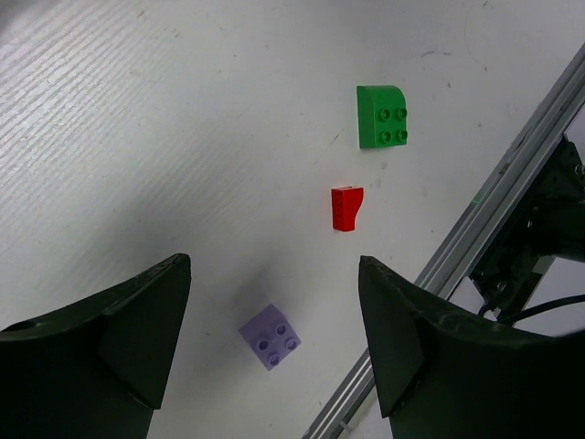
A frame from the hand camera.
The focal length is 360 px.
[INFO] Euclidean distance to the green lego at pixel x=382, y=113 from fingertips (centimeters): 17
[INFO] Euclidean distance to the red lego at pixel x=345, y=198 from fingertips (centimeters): 13
